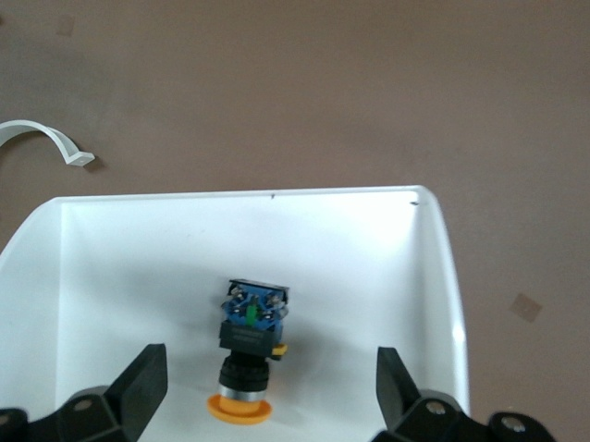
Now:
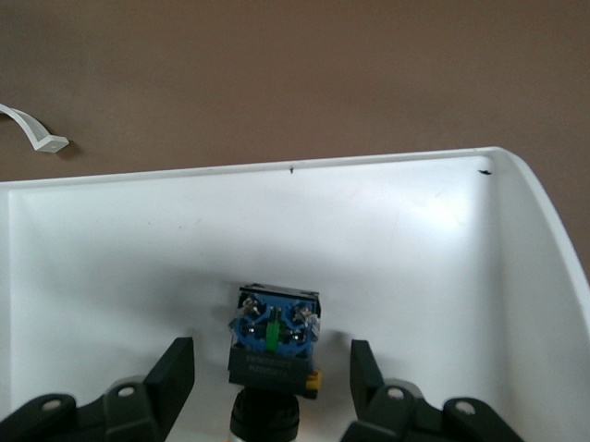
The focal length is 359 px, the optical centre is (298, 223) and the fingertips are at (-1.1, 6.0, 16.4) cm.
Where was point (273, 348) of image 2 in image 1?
[251, 324]
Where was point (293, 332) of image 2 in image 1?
[266, 313]
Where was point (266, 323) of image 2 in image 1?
[247, 305]
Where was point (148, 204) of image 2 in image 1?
[166, 218]
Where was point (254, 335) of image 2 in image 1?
[238, 314]
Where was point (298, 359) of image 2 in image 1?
[268, 331]
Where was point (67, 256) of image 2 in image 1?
[104, 256]
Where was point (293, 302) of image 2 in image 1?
[267, 292]
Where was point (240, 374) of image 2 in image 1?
[227, 341]
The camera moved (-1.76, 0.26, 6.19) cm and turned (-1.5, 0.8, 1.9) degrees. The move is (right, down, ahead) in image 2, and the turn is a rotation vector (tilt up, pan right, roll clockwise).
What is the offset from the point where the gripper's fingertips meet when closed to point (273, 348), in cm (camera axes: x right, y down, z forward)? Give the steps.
Same point in image 1: (251, 324)
Lens distortion: small
With the camera's turn undone = (251, 324) rotated by (1.5, -0.8, -1.9) degrees = (249, 316)
Shift in y = 316 − 348 = -32 px
Pixels from centre = 316 − 223 = 93 px
Depth = (focal length × move down − pixels from centre × move ahead) ÷ shift = (359 × 0.26 − 93 × 6.19) ÷ (-32) = (93.34 − 575.67) ÷ (-32) = -482.33 ÷ (-32) = 15.1 cm
Right of the camera = (x − centre x) × depth ÷ focal length = (273 − 298) × 15.1 ÷ 359 = -1.1 cm
Down from the camera = (y − centre y) × depth ÷ focal length = (348 − 223) × 15.1 ÷ 359 = 5.3 cm
From the fingertips = (right, down, depth) − fingertips = (-1.1, 5.3, 15.1) − (-1.1, 6.0, 16.4) = (0.0, -0.7, -1.3) cm
Between the fingers? yes
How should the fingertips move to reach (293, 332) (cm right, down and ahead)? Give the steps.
Same point in image 1: (266, 313)
Lens distortion: small
With the camera's turn undone = (266, 313) rotated by (1.5, -0.8, -1.9) degrees = (264, 304)
Shift in x = 264 − 293 = -29 px
Pixels from centre = 264 − 298 = -34 px
Depth = (focal length × move right − pixels from centre × move ahead) ÷ shift = (359 × (-1.76) − (-34) × 6.19) ÷ (-29) = (-631.84 − (-210.46)) ÷ (-29) = -421.38 ÷ (-29) = 14.5 cm
Right of the camera = (x − centre x) × depth ÷ focal length = (293 − 298) × 14.5 ÷ 359 = -0.2 cm
Down from the camera = (y − centre y) × depth ÷ focal length = (332 − 223) × 14.5 ÷ 359 = 4.4 cm
From the fingertips = (right, down, depth) − fingertips = (-0.2, 4.4, 14.5) − (-1.1, 6.0, 16.4) = (0.9, -1.6, -1.9) cm
Between the fingers? maybe
